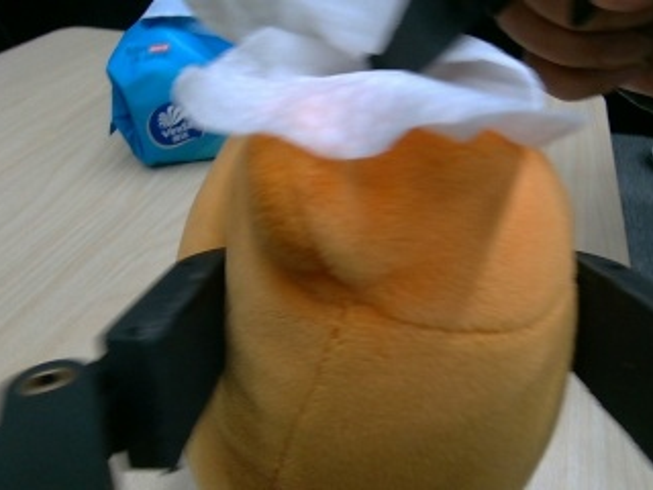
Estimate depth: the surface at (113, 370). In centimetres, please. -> ~6.5 centimetres
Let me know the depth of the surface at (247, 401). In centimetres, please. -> ~7.8 centimetres
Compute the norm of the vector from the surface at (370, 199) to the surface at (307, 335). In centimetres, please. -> ~2.6 centimetres
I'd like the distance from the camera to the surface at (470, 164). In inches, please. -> ~2.9 inches
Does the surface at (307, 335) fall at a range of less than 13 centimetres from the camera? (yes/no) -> yes
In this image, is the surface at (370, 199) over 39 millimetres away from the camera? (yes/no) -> yes
